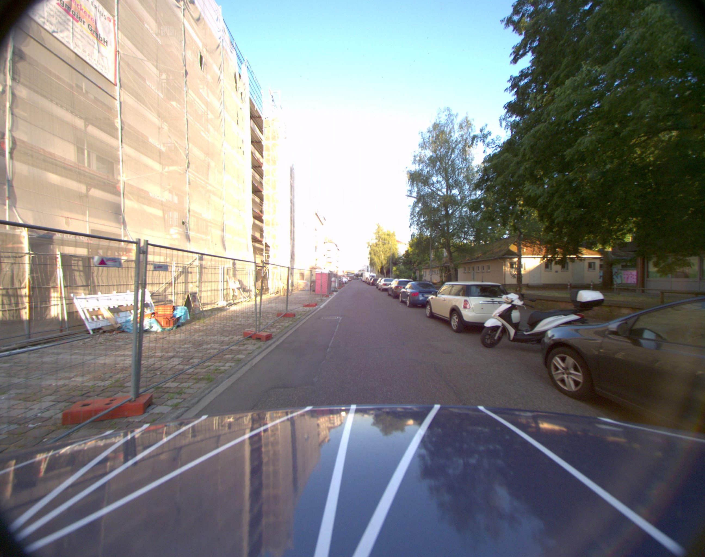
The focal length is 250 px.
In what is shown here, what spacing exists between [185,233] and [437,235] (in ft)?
57.5

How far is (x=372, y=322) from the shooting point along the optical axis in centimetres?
904

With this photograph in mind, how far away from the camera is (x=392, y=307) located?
42.6ft

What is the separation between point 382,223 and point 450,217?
49.5 metres

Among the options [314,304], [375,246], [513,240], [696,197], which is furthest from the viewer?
[375,246]

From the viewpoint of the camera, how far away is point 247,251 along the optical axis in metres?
16.7

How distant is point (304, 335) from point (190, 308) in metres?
4.09

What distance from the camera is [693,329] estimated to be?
6.99 feet

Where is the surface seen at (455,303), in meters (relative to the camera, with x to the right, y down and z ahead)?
(2.85, 0.62, 6.90)

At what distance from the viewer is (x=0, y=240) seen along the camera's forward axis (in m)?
4.97

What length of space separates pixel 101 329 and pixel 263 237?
18.8m

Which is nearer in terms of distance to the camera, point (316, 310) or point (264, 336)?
point (264, 336)

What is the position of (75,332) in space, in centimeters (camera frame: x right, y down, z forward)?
(-698, 128, 620)

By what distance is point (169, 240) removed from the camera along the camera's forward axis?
11424 mm

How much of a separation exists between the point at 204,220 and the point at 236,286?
11.9ft

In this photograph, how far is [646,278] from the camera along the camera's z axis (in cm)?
1800

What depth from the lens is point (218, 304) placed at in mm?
12615

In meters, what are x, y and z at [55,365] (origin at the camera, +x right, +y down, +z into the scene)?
(-5.53, 1.56, 4.60)

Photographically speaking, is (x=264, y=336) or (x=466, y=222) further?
(x=466, y=222)

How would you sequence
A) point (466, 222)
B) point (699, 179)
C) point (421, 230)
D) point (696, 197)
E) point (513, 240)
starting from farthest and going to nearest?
point (513, 240), point (421, 230), point (466, 222), point (696, 197), point (699, 179)

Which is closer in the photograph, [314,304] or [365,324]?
[365,324]

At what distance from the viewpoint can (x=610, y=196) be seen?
607cm

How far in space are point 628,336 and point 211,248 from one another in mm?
17223
